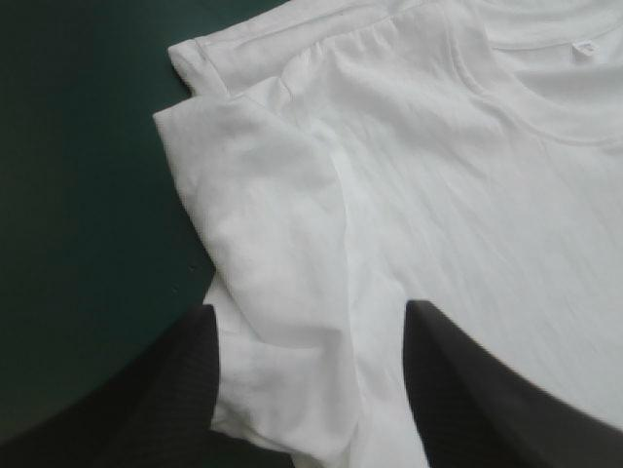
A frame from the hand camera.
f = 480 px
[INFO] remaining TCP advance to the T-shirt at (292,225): 11cm
